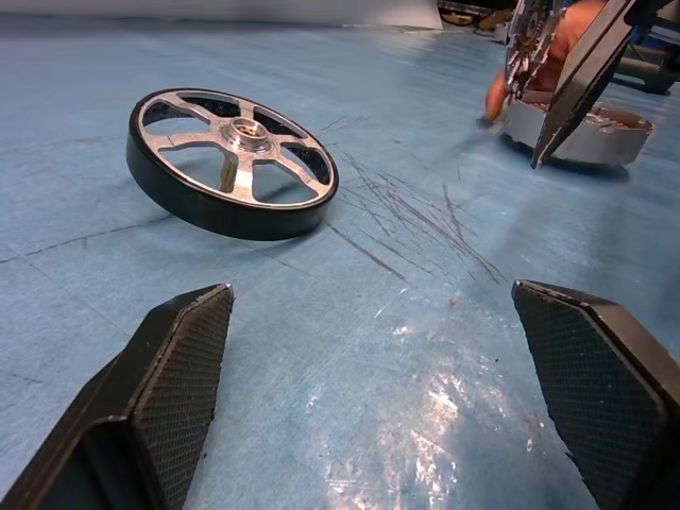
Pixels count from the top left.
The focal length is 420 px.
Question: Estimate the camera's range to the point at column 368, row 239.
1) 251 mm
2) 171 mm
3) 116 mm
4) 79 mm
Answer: 2)

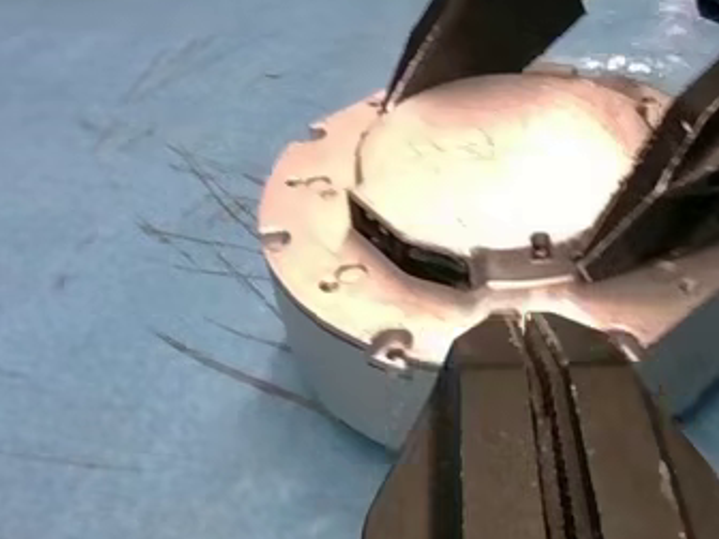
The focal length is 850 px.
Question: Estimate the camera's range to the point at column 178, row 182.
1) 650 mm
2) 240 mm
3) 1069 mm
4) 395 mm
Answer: 2)

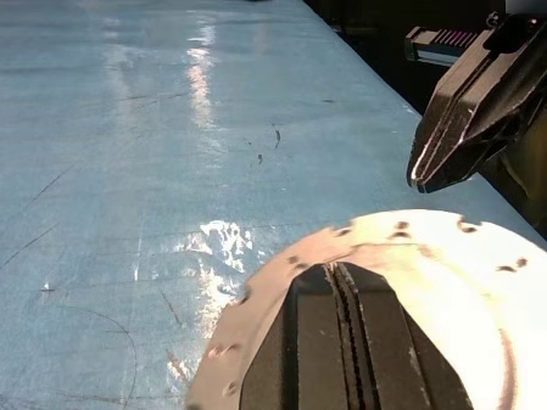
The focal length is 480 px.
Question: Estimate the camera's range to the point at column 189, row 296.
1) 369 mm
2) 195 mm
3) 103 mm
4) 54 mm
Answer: 2)

